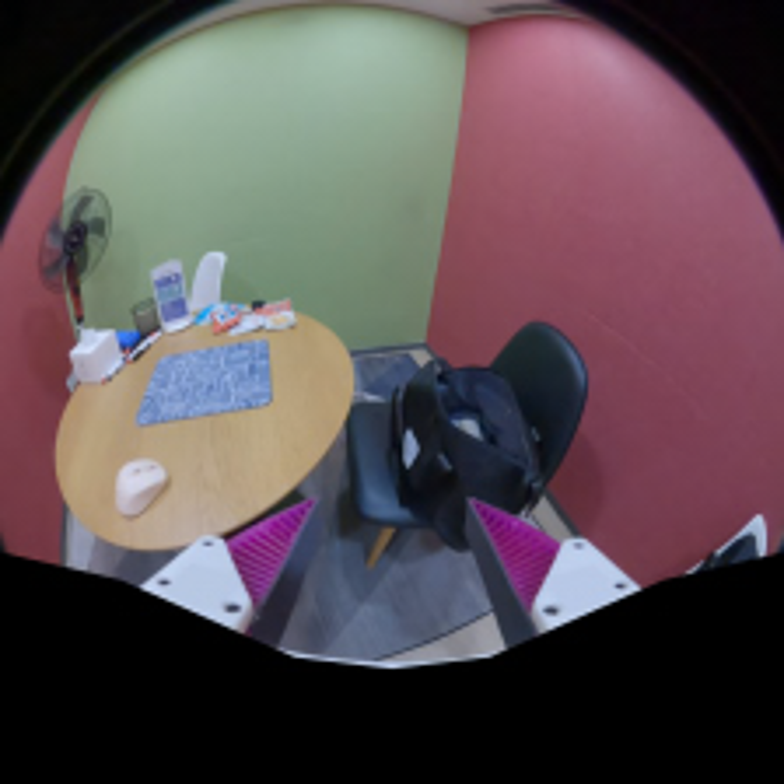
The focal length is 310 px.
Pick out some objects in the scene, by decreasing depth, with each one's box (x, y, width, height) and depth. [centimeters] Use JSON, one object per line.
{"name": "white chair", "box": [189, 252, 39, 63], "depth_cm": 109.2}
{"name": "snack packet", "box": [256, 298, 42, 31], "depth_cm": 81.3}
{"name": "snack packet", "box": [228, 312, 38, 24], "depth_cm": 75.8}
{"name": "snack packet", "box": [210, 304, 32, 32], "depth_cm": 73.8}
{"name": "black chair", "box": [346, 322, 242, 245], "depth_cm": 73.0}
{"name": "dark cup", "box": [130, 298, 31, 38], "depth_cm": 64.3}
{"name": "blue patterned placemat", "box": [136, 340, 137, 87], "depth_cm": 56.6}
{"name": "black backpack", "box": [392, 360, 150, 190], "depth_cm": 51.9}

